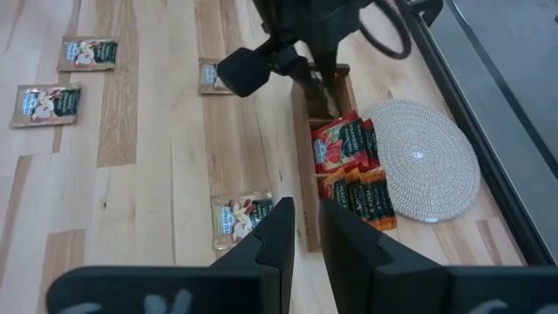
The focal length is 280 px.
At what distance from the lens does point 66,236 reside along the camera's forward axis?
12.17 inches

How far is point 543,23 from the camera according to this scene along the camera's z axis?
2.296 m

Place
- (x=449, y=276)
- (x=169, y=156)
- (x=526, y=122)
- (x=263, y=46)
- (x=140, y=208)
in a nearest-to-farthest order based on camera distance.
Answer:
(x=449, y=276)
(x=263, y=46)
(x=140, y=208)
(x=169, y=156)
(x=526, y=122)

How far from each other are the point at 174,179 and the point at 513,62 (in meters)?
2.592

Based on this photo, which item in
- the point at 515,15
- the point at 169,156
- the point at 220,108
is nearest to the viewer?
the point at 169,156

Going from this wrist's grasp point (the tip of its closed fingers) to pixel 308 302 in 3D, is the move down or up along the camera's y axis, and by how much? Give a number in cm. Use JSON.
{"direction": "down", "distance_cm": 14.2}

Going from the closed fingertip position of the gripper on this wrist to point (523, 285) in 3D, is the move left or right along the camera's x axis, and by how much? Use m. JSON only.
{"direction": "right", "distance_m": 0.021}

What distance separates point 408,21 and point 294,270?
51.1 cm

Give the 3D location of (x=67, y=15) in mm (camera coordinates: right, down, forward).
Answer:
(-334, -226, 441)

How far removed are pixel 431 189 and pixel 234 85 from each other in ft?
1.000

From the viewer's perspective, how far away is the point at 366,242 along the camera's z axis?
0.070 meters

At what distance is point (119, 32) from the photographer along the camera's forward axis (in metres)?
0.441

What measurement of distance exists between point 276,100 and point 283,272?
383 millimetres

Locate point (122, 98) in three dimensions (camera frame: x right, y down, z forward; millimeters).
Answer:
(-219, -84, 392)

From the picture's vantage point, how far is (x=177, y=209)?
33.9 centimetres

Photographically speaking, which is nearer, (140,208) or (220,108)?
(140,208)

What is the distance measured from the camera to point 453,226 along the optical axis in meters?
0.383

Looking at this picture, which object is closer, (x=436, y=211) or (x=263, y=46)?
(x=263, y=46)

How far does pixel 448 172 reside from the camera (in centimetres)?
41.0

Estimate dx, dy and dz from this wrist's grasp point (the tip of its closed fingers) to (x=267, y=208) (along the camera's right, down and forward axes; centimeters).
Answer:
(-2.6, 4.3, 24.3)

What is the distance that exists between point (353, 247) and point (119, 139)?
377 mm

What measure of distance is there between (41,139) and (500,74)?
2.506m

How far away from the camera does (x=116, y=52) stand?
1.390 ft

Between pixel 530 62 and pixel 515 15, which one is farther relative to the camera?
pixel 515 15

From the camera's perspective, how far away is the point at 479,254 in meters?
0.371

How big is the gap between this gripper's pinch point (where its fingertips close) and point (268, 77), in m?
0.194

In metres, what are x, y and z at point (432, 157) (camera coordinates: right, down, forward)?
(0.225, -0.003, 0.417)
